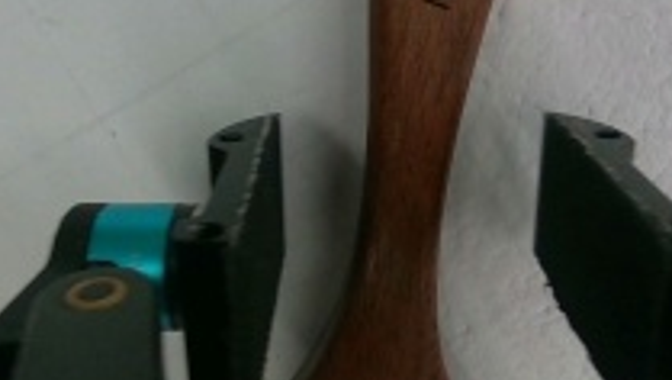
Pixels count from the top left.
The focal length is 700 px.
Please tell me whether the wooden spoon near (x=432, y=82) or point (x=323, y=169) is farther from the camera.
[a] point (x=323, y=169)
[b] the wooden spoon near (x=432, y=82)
a
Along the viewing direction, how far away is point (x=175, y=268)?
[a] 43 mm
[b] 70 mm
b
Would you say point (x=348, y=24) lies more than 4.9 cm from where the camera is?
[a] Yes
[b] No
a
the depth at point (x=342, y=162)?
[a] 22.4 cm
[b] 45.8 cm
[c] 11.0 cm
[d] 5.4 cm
c
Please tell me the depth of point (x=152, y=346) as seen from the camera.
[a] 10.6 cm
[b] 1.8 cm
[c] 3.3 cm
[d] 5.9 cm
d
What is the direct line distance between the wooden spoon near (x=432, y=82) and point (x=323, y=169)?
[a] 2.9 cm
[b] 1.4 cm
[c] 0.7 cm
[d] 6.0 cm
a
